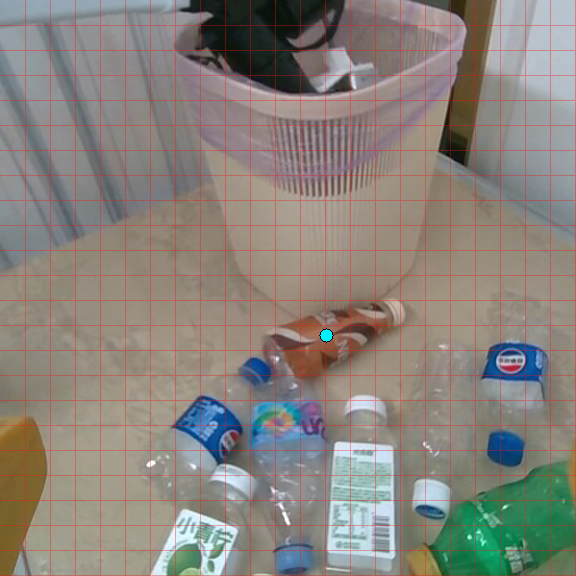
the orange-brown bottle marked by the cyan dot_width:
5.3 cm.
